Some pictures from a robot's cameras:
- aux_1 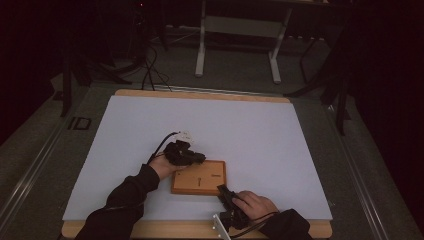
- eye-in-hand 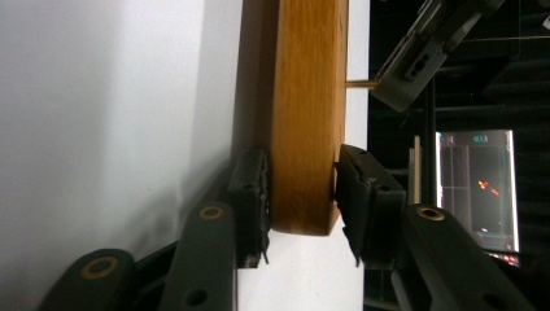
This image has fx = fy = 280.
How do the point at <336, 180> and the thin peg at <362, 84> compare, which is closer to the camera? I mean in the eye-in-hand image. point at <336, 180>
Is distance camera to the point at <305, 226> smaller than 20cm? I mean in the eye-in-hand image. yes
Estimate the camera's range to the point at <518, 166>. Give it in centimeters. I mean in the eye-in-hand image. 163.8
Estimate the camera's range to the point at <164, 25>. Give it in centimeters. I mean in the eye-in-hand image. 7.7
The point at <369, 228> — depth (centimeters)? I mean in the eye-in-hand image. 7.4
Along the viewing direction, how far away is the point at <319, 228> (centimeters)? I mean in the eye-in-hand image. 9.2
